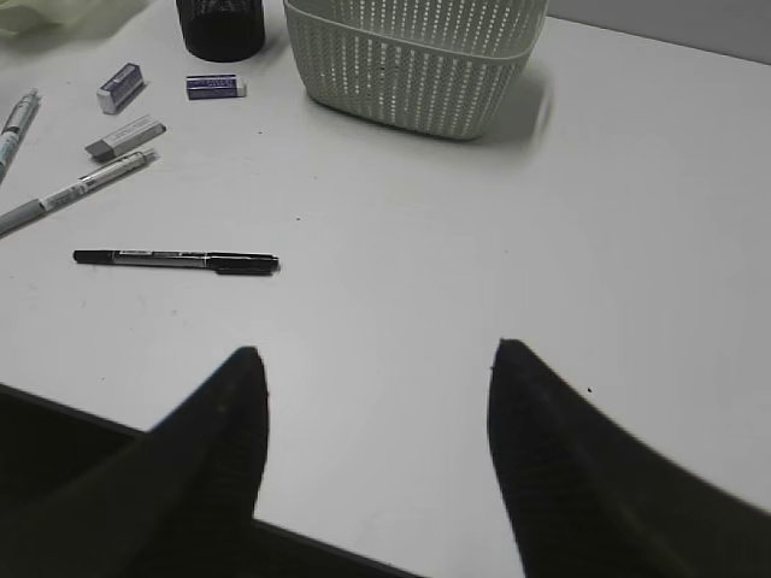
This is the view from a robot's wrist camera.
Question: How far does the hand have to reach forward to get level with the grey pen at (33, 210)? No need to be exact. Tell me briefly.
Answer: Around 31 centimeters to go.

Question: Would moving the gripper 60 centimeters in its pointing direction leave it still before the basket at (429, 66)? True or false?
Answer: false

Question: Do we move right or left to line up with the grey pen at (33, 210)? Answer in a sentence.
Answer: It's left for the grey pen at (33, 210).

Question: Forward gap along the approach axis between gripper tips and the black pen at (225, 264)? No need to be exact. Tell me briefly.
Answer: Around 27 centimeters forward.

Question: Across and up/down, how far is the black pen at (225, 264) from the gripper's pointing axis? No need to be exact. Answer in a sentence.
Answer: You'd move 10 centimeters left and 9 centimeters down.

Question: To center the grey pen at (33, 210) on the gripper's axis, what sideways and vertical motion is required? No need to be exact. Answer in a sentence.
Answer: Move 24 centimeters left and 6 centimeters down.

